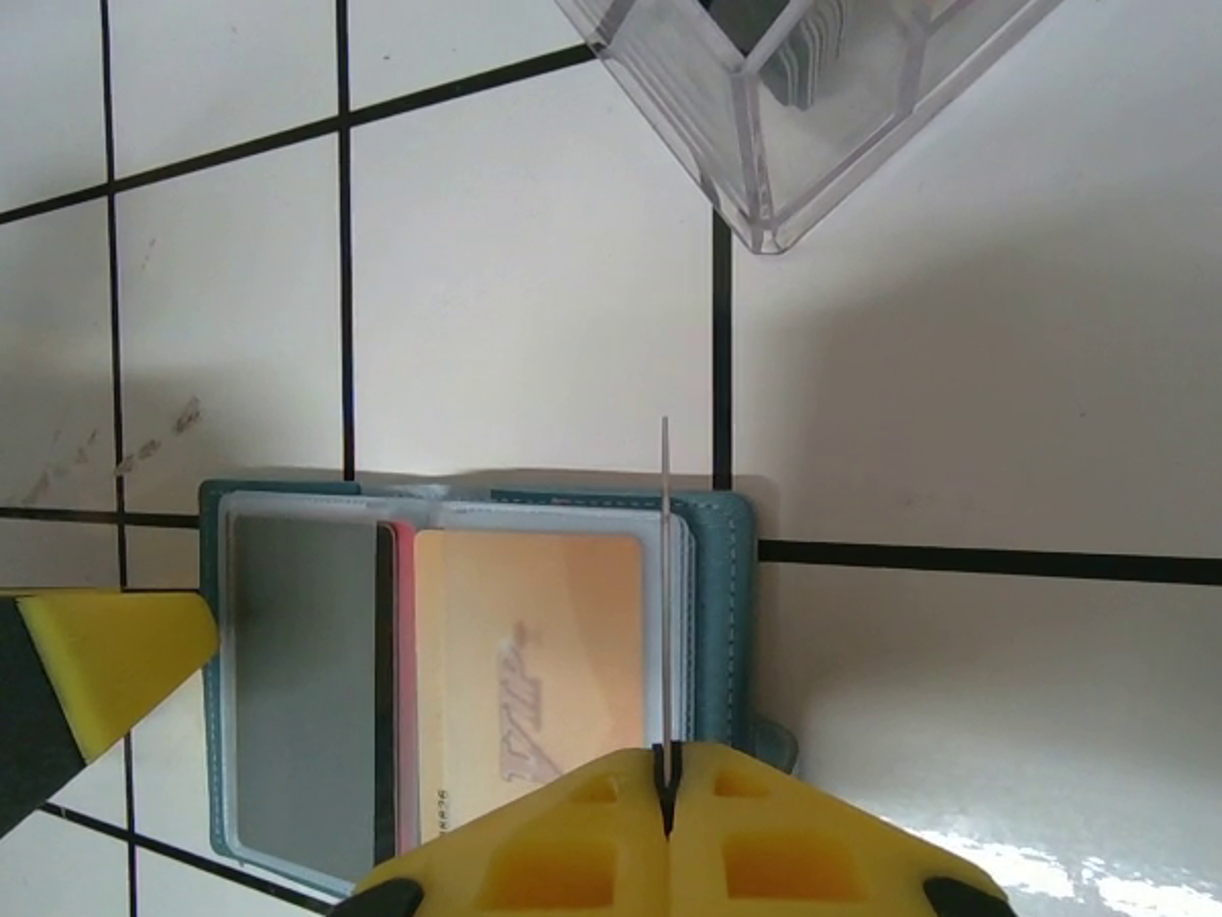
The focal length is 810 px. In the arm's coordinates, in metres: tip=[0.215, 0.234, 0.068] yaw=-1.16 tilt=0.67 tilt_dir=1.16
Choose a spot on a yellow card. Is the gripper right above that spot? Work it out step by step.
Yellow card: pixel (534, 673)
Where the gripper would land: (823, 687)
Gap right in the image ≈ -0.055 m
Gap up in the image ≈ 0.000 m
Image right, in the arm's axes = (cos(yaw), sin(yaw)) = (cos(-1.16), sin(-1.16)) = (0.399, -0.917)
Image up, in the arm's axes = (-sin(yaw), cos(yaw)) = (0.917, 0.399)
Move = gap right × image right + gap up × image up = -0.055 × (0.399, -0.917) + 0.000 × (0.917, 0.399) = (-0.022, 0.050) m
Goal = tip + move = (0.215, 0.234) + (-0.022, 0.050) = (0.193, 0.284) m
Length of the move = √((-0.022)² + 0.050²) = 0.055 m
Lined up (within 0.02 m)? 0.055 ≥ 0.02, so no
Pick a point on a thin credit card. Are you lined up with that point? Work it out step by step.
Thin credit card: pixel (664, 591)
Where the gripper would land: (823, 687)
Gap right in the image ≈ -0.026 m
Gap up in the image ≈ 0.017 m
Image right, in the arm's axes = (cos(yaw), sin(yaw)) = (cos(-1.16), sin(-1.16)) = (0.399, -0.917)
Image up, in the arm's axes = (-sin(yaw), cos(yaw)) = (0.917, 0.399)
Move = gap right × image right + gap up × image up = -0.026 × (0.399, -0.917) + 0.017 × (0.917, 0.399) = (0.005, 0.031) m
Goal = tip + move = (0.215, 0.234) + (0.005, 0.031) = (0.220, 0.265) m
Length of the move = √(0.005² + 0.031²) = 0.031 m
Lined up (within 0.02 m)? 0.031 ≥ 0.02, so no
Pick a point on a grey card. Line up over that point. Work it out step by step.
Grey card: pixel (302, 683)
Where the gripper would land: (823, 687)
Gap right in the image ≈ -0.126 m
Gap up in the image ≈ -0.008 m
Image right, in the arm's axes = (cos(yaw), sin(yaw)) = (cos(-1.16), sin(-1.16)) = (0.399, -0.917)
Image up, in the arm's axes = (-sin(yaw), cos(yaw)) = (0.917, 0.399)
Move = gap right × image right + gap up × image up = -0.126 × (0.399, -0.917) + (-0.008) × (0.917, 0.399) = (-0.058, 0.112) m
Goal = tip + move = (0.215, 0.234) + (-0.058, 0.112) = (0.157, 0.346) m
Length of the move = √((-0.058)² + 0.112²) = 0.126 m
Lined up to begin with (within 0.02 m)? 0.126 ≥ 0.02, so no
